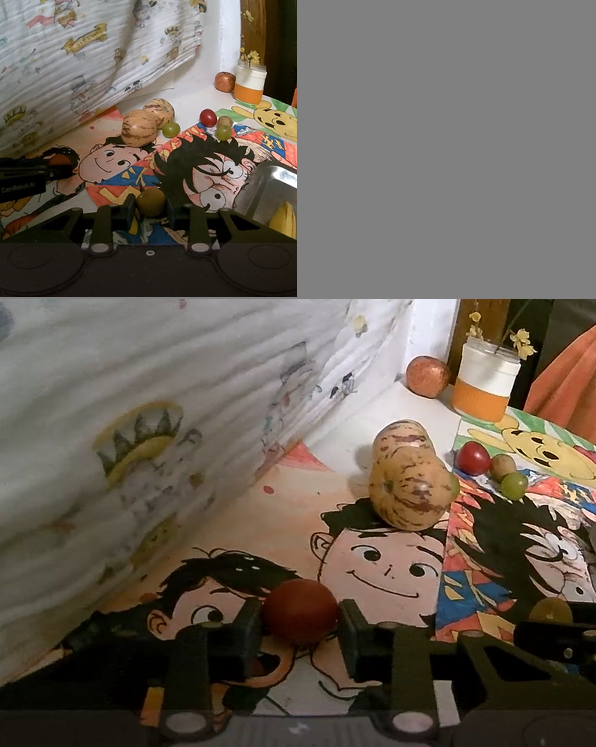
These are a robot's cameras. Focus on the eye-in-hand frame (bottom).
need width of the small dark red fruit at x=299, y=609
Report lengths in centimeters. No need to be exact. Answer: 3 centimeters
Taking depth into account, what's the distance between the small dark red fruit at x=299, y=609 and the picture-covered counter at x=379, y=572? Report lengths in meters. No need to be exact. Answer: 0.08 meters
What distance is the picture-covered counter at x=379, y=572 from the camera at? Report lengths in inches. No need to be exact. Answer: 8 inches
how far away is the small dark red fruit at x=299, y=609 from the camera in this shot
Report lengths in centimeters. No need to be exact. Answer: 15 centimeters
